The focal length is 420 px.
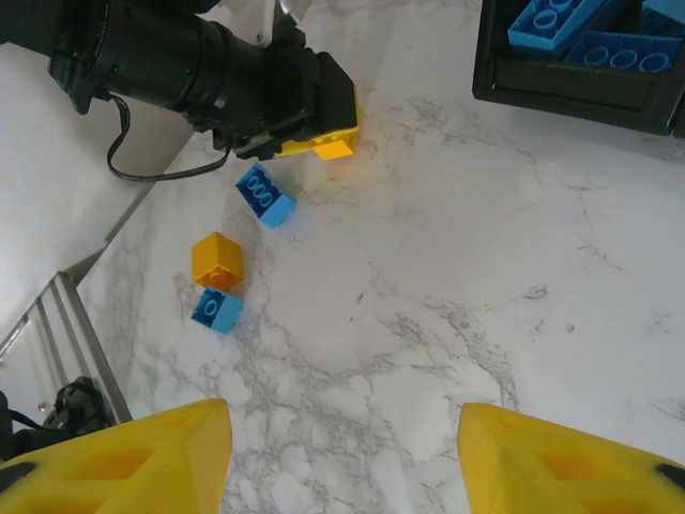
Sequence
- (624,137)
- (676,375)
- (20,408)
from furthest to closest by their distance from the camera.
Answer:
(20,408) → (624,137) → (676,375)

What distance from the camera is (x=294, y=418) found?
0.289 metres

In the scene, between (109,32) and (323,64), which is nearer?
(109,32)

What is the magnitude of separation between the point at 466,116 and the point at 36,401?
53.2 centimetres

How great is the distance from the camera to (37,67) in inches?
18.30

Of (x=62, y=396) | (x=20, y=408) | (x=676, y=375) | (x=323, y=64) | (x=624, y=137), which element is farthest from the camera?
(x=20, y=408)

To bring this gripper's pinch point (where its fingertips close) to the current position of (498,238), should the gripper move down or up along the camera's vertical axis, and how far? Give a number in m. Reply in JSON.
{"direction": "up", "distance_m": 0.050}

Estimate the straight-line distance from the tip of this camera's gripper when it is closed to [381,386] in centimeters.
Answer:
18.0

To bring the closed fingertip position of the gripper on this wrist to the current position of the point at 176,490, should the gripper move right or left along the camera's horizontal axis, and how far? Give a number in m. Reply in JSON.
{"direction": "left", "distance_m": 0.027}

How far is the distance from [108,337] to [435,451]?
1.215 ft

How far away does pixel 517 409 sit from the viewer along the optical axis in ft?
0.726

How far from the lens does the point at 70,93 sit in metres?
0.214

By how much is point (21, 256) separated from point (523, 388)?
0.604 meters

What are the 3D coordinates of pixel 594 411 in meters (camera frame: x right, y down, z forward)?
(0.123, 0.074, 0.203)

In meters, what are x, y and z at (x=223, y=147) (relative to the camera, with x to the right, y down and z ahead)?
(-0.089, -0.085, 0.314)

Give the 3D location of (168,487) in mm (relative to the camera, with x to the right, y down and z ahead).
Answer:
(-27, 35, 64)

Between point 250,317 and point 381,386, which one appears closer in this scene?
point 381,386

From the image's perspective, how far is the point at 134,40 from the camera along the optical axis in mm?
206

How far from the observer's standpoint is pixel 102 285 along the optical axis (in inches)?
19.68

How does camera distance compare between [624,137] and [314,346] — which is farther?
[314,346]

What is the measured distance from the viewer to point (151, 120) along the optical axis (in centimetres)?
56.7

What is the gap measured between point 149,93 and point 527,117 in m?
0.243

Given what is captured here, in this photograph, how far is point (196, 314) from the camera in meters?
0.354

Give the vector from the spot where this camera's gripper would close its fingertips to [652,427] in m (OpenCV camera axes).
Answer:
(0.141, 0.040, 0.097)

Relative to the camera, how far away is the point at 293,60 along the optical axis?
267mm

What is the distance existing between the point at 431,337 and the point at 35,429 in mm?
333

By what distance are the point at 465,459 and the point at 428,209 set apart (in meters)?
0.232
